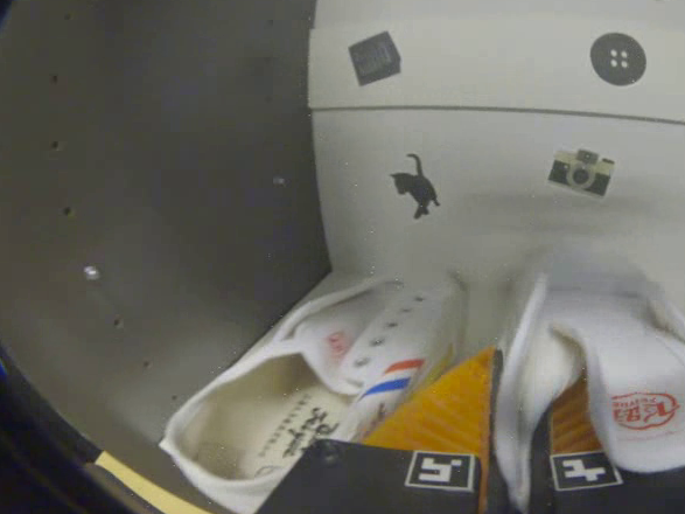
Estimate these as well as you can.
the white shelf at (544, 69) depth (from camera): 7in
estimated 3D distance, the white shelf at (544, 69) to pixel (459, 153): 3in
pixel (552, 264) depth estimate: 10in
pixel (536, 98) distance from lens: 8in
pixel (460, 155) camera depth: 10in
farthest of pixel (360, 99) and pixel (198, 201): pixel (360, 99)
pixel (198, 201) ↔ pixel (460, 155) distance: 7in
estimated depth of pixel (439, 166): 10in
